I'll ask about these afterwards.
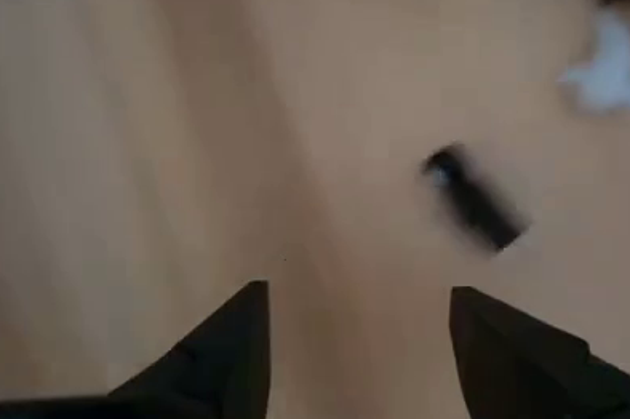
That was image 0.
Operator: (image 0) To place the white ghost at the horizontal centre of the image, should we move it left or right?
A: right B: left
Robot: B
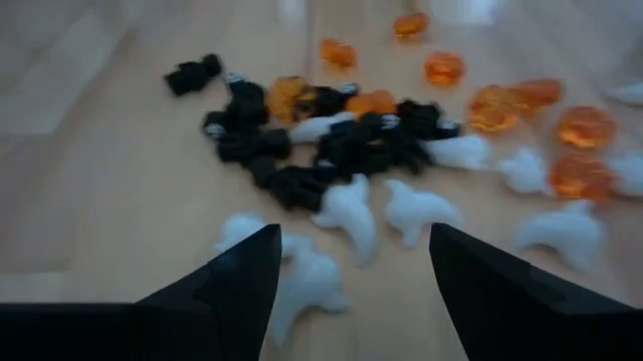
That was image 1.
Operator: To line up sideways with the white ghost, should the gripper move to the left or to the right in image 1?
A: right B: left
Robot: A
